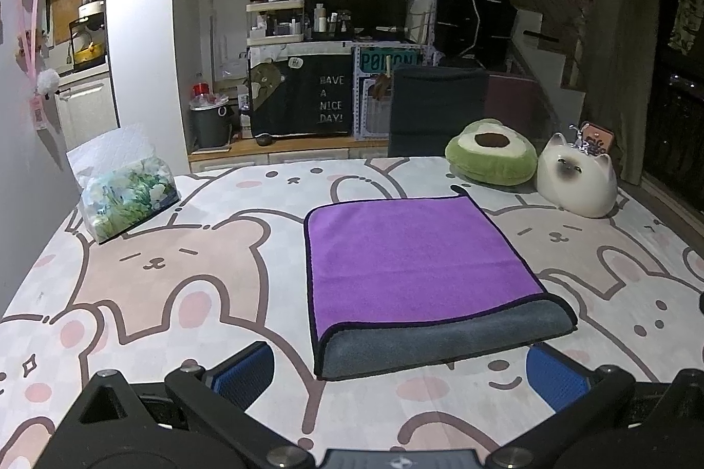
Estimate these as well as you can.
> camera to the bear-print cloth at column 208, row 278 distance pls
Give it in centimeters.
About 45.8 cm.
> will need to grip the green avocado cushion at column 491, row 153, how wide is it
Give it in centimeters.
I'd put it at 16.0 cm.
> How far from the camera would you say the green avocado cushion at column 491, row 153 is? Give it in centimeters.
67.0 cm, roughly.
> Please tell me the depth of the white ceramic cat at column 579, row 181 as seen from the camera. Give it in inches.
24.9 in from the camera.
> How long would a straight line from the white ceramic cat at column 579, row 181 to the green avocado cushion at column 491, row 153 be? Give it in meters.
I get 0.171 m.
